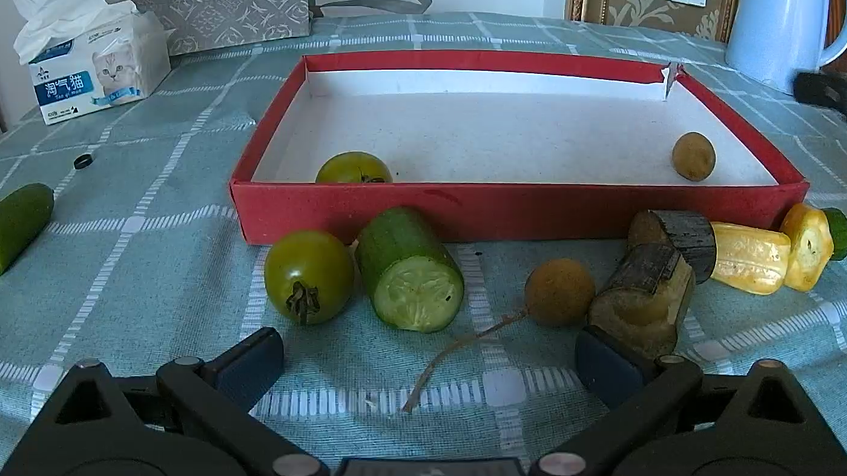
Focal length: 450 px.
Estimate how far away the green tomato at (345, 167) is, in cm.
20.5
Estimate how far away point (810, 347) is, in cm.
14.7
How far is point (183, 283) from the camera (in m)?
0.178
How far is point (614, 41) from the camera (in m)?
0.552
